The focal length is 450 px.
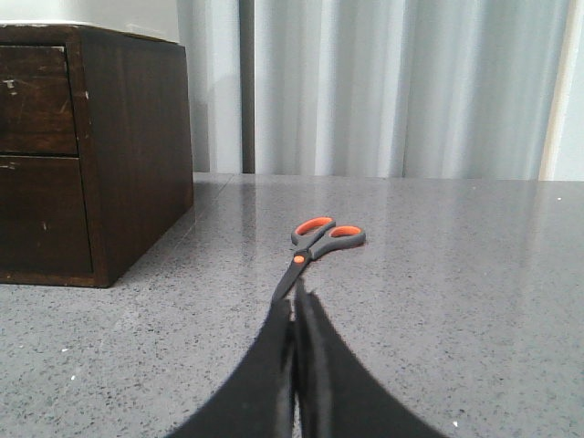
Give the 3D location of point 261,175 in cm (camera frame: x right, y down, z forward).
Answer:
(-4.9, -5.8, 79.4)

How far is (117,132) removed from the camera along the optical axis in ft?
1.250

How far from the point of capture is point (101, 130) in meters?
0.356

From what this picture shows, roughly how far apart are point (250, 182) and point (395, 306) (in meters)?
0.425

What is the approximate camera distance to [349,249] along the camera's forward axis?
47.8 centimetres

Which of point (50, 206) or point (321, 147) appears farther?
point (321, 147)

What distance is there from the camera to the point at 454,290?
1.289 ft

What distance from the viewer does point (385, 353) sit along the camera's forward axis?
30.5 cm

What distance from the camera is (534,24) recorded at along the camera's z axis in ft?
2.309

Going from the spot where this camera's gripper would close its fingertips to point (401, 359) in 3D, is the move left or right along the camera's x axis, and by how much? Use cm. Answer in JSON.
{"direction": "right", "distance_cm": 7.1}

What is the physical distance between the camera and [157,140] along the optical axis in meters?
0.472

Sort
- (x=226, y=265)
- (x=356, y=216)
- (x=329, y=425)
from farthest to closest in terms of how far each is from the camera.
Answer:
(x=356, y=216)
(x=226, y=265)
(x=329, y=425)

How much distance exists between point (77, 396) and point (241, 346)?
0.102 meters

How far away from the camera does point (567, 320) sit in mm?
350

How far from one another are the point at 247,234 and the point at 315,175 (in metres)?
0.317

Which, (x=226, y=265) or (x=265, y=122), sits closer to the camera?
(x=226, y=265)

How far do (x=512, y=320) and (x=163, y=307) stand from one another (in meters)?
0.270

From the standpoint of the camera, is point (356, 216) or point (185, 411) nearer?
point (185, 411)

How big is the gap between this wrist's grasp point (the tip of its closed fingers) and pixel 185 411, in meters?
0.169

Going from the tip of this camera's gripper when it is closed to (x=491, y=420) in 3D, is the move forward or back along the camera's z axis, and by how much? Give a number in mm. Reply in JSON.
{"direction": "forward", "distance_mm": 133}

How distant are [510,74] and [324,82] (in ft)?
0.984

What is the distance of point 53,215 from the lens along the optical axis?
362 mm

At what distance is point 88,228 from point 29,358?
0.107 meters

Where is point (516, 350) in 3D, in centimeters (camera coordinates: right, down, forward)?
(15.5, 9.8, 31.0)

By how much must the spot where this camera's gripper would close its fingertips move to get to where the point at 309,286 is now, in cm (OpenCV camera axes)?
(1.5, 3.7, 27.8)

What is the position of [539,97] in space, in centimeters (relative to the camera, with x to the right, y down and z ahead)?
(40.9, -18.2, 74.0)

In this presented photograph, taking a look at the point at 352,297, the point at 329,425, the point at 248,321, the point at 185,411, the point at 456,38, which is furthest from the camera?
the point at 456,38
